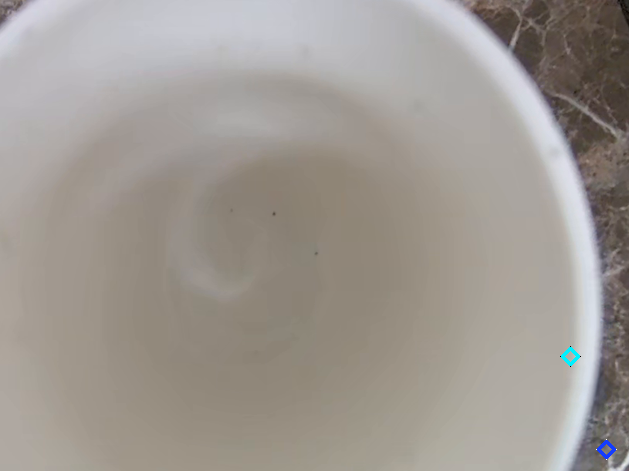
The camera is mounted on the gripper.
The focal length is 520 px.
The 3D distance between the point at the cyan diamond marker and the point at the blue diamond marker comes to 8.3 inches.
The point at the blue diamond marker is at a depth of 9.3 inches.
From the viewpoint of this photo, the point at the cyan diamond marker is 2.5 inches away.
